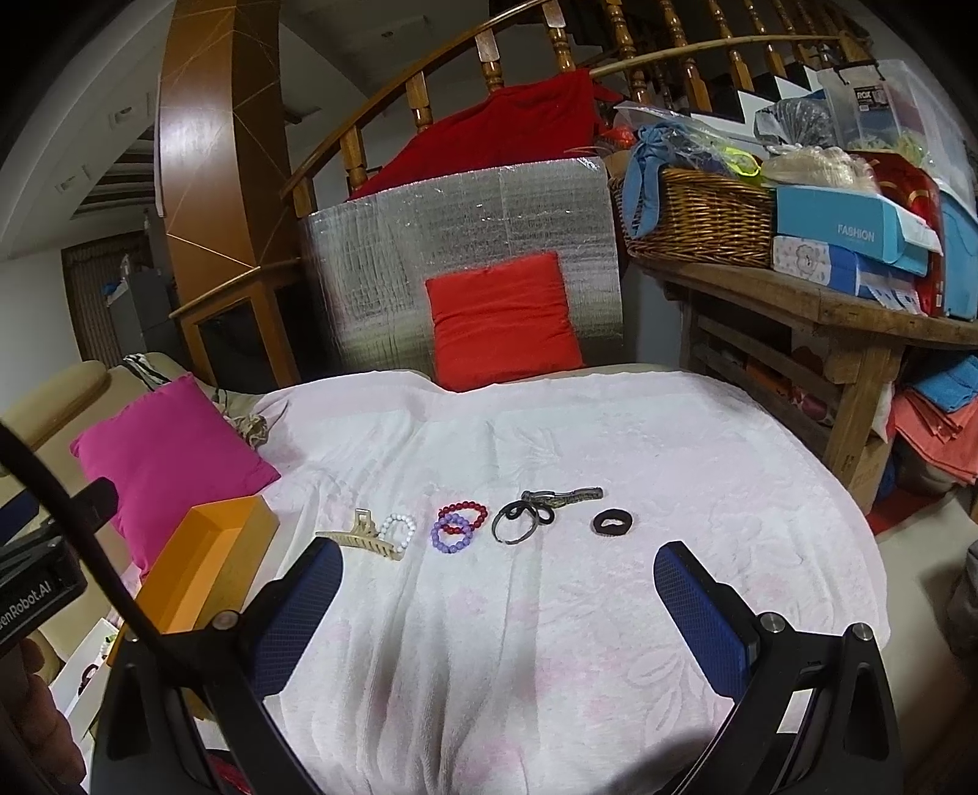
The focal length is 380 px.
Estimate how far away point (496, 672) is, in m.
0.296
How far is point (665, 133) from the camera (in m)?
0.524
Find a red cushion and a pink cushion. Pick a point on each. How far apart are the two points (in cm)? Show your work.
Red cushion: at (500, 318), depth ≈ 101.5 cm
Pink cushion: at (188, 448), depth ≈ 57.1 cm
Offset across the image ≈ 72.0 cm
Depth offset = 101.5 - 57.1 = 44.4 cm
Straight-line distance = sqrt(offset across the image^2 + depth offset^2) = sqrt(72.0^2 + 44.4^2) = 84.6 cm
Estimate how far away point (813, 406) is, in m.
0.671
